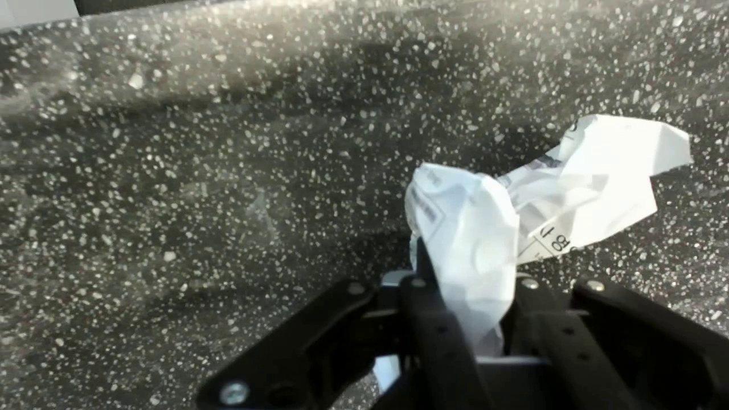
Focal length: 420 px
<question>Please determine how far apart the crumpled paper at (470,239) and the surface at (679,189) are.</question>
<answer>About 12.5 cm</answer>
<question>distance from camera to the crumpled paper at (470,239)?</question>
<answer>About 12.4 cm</answer>
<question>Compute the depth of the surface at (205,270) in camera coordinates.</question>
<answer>About 18.5 cm</answer>
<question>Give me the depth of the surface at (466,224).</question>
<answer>About 12.5 cm</answer>
